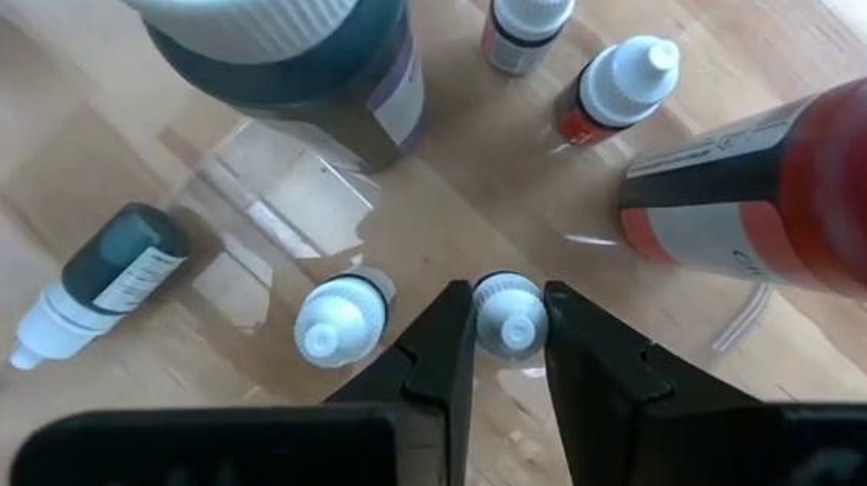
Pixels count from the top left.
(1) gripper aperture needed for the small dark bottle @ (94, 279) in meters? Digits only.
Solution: 0.018
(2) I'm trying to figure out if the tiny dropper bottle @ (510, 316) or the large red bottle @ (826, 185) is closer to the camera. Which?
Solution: large red bottle
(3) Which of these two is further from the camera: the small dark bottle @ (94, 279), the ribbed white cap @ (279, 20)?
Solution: small dark bottle
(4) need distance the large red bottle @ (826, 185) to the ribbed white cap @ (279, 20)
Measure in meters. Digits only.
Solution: 0.073
